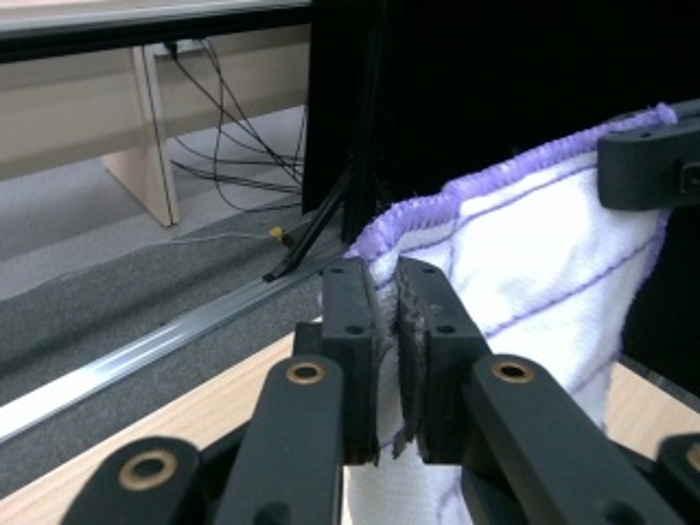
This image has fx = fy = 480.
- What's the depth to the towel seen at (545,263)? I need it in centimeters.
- 13.3 cm.
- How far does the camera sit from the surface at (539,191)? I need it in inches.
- It's about 5.4 in away.
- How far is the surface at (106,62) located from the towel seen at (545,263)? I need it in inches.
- Roughly 57.1 in in a straight line.
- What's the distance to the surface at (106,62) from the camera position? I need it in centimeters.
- Its depth is about 127.0 cm.
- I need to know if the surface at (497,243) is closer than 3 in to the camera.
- No.
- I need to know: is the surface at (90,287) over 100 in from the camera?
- No.
